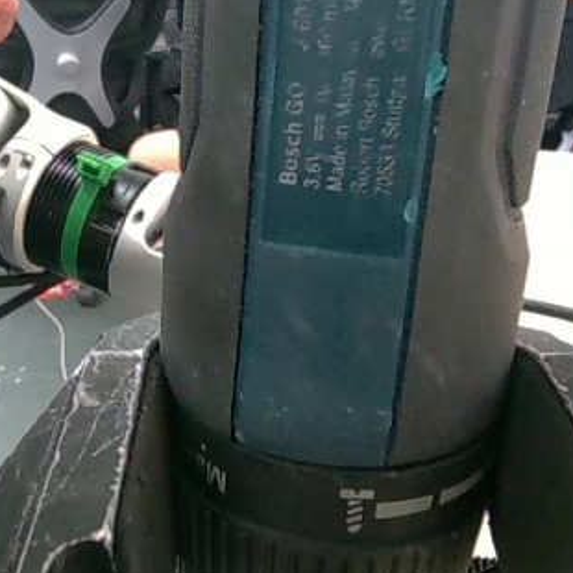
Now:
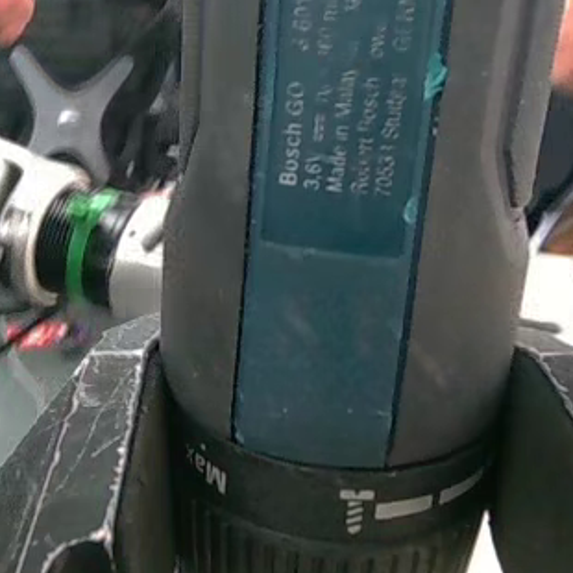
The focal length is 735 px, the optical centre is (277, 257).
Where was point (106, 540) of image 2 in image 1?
on the gripper
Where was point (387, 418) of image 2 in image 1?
on the gripper
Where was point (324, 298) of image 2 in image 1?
moved
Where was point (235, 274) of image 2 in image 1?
on the gripper
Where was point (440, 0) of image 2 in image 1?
on the gripper
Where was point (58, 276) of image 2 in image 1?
moved
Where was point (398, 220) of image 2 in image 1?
moved
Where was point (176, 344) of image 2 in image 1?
on the gripper
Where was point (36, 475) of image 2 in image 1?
on the gripper
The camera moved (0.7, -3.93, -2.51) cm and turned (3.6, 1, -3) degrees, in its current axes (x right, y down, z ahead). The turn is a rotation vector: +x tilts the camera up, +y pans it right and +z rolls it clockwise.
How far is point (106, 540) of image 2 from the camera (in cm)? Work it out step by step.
Match in image 1: it moves with the camera, so can't triangulate
Depth: about 5.8 cm
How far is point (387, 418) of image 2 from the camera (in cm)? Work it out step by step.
Match in image 1: it moves with the camera, so can't triangulate
Depth: about 7.0 cm
